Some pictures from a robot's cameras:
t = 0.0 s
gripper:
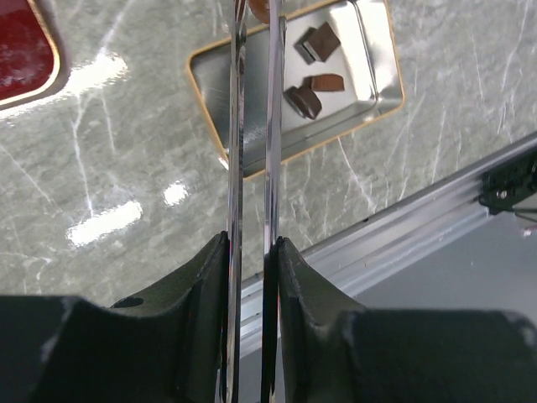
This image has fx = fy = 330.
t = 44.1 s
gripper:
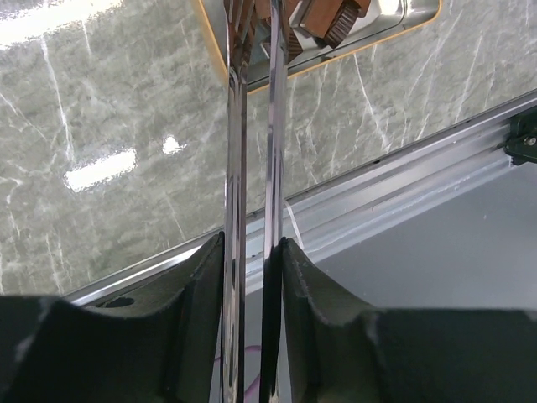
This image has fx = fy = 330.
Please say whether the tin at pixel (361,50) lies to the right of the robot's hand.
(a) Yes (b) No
a
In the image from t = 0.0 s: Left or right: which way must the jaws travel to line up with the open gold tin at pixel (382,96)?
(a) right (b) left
a
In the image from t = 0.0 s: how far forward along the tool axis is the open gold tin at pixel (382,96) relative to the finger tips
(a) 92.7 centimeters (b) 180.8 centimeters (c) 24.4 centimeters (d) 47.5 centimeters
c
